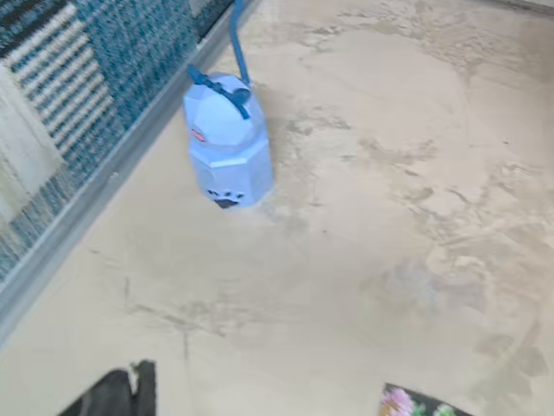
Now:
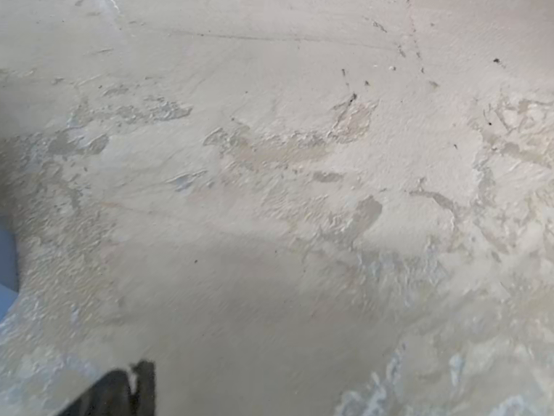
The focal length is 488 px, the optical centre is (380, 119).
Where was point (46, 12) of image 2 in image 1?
[284, 60]
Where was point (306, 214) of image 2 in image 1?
[399, 186]
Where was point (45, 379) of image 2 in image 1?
[285, 217]
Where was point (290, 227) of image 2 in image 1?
[391, 189]
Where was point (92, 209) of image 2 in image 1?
[305, 158]
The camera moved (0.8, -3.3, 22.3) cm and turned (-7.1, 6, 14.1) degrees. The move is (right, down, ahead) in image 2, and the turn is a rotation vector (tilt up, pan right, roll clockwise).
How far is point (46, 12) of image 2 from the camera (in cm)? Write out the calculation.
Same point in image 1: (284, 60)
Lens distortion: small, but non-square pixels can throw off triangulation
Depth: about 25.8 cm
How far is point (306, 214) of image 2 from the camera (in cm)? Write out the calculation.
Same point in image 1: (399, 186)
Lens distortion: small, but non-square pixels can throw off triangulation
Depth: about 18.8 cm
